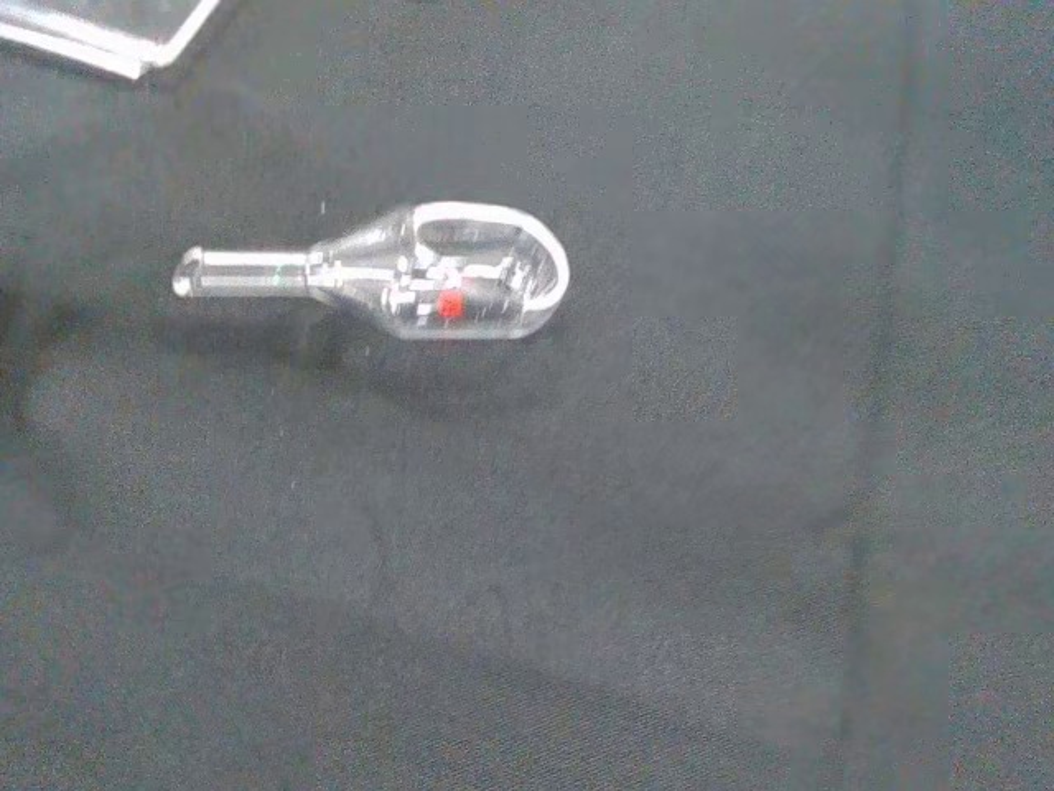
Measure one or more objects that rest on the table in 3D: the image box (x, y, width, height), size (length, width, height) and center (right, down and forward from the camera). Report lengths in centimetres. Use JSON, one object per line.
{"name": "clear glass flask", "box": [173, 203, 397, 136], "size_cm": [10.8, 3.6, 2.9], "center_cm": [-4.2, -3.8, 28.8]}

